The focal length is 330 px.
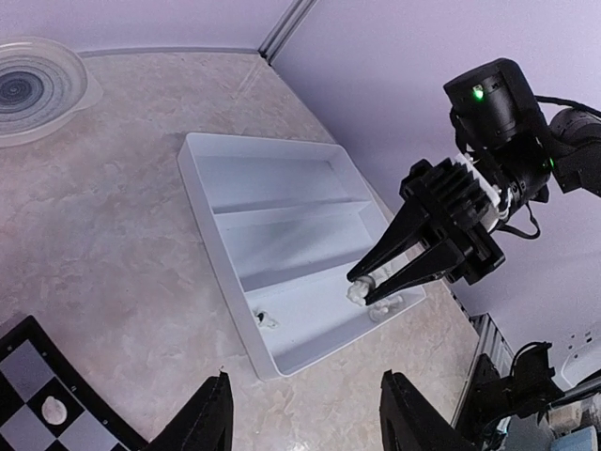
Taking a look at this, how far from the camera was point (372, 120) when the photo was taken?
616 millimetres

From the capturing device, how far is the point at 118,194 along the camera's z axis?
0.952ft

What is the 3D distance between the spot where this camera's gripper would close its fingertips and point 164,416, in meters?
0.187

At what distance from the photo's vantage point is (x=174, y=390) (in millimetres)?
230

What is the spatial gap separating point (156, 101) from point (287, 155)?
0.654 ft

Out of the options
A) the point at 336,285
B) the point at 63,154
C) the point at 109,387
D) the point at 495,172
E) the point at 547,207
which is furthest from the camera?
the point at 547,207

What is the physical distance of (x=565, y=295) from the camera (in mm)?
487

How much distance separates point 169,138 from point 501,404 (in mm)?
583

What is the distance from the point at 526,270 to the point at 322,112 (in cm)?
52.1

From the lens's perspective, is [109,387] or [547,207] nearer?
[109,387]

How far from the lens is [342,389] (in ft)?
1.047

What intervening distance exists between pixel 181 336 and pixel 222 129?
0.282m

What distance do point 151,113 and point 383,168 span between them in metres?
0.443

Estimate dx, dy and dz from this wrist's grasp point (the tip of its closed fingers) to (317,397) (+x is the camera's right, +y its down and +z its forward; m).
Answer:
(0.015, 0.119, 0.204)

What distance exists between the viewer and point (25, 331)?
0.169 m

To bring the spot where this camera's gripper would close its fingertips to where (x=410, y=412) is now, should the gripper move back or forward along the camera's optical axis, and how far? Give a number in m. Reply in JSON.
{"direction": "back", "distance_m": 0.025}

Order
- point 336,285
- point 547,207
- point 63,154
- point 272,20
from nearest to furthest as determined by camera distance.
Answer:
point 63,154 < point 336,285 < point 547,207 < point 272,20

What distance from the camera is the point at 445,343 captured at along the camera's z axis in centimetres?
46.5

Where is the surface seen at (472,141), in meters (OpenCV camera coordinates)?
(0.144, -0.071, 0.248)

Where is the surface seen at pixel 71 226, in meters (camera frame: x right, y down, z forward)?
(-0.203, 0.001, 0.245)

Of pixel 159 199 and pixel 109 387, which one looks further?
pixel 159 199

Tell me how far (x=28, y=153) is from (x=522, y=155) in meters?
0.459

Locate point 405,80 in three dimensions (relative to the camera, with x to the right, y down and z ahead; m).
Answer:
(0.189, -0.266, 0.548)

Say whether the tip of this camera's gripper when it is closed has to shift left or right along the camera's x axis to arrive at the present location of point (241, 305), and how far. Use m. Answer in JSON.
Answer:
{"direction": "left", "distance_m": 0.053}

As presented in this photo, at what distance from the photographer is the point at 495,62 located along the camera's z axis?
21.1 centimetres

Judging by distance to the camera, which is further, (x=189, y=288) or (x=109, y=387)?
(x=189, y=288)

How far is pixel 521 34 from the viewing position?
1.294ft
